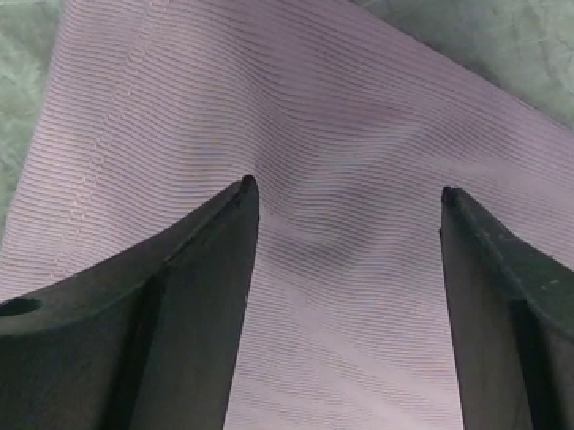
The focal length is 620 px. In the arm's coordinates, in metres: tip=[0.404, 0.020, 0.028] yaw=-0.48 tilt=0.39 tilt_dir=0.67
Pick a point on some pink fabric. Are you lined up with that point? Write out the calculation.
Pink fabric: at (207, 68)
Going straight down, the gripper lands at: (340, 159)
Offset right in the picture ≈ -0.031 m
Offset up in the picture ≈ 0.029 m
Picture right, in the arm's axes = (cos(yaw), sin(yaw)) = (cos(-0.48), sin(-0.48)) = (0.887, -0.462)
Picture up, in the arm's axes = (-sin(yaw), cos(yaw)) = (0.462, 0.887)
Move = offset right × picture right + offset up × picture up = -0.031 × (0.887, -0.462) + 0.029 × (0.462, 0.887) = (-0.014, 0.040) m
New position = tip + move = (0.404, 0.020) + (-0.014, 0.040) = (0.390, 0.060) m
Distance to move = √((-0.014)² + 0.040²) = 0.042 m
Lined up (within 0.02 m)? 0.042 ≥ 0.02, so no
